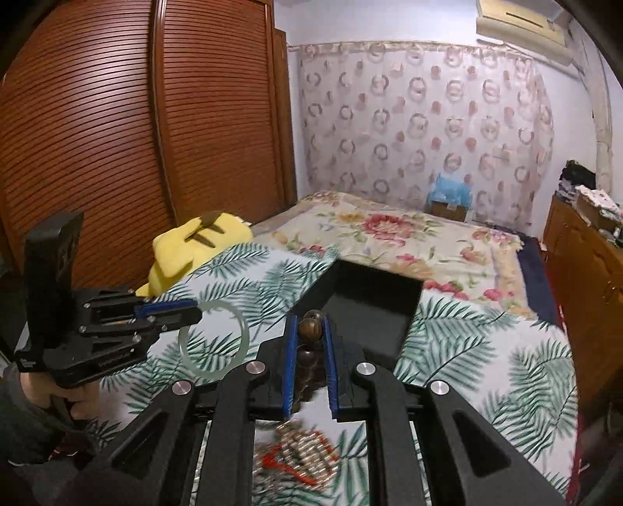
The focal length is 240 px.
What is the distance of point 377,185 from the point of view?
6.691 feet

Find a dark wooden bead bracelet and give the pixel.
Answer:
(310, 330)

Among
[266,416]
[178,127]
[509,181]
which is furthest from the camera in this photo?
[509,181]

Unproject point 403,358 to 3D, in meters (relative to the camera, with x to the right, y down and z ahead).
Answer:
(0.110, 0.113, 0.251)

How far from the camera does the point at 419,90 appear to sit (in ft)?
4.630

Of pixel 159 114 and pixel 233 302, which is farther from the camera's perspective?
pixel 159 114

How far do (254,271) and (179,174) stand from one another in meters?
0.674

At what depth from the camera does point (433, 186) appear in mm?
1784

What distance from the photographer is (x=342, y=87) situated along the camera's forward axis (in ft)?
5.550

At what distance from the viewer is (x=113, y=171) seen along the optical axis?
1.919 ft

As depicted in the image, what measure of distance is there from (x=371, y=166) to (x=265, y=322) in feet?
6.560

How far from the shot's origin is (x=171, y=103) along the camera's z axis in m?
0.651

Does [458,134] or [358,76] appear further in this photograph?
[358,76]

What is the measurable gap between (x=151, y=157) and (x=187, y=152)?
0.159 meters

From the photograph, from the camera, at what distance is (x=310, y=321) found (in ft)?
0.362

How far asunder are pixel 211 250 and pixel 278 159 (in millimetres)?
842

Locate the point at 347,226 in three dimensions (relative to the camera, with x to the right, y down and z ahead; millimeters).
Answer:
(189, -181, 1196)

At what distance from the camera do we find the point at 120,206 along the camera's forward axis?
0.650 metres

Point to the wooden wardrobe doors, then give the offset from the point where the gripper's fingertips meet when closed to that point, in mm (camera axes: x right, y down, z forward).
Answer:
(136, 136), offset (-640, -500, 486)
